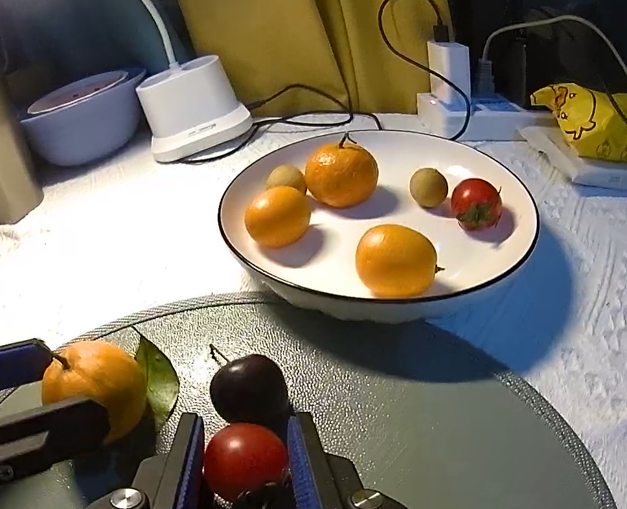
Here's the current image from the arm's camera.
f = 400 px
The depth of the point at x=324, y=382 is 6 inches.
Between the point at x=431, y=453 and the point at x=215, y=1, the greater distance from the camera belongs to the point at x=215, y=1.
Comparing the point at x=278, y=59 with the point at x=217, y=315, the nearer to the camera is the point at x=217, y=315.
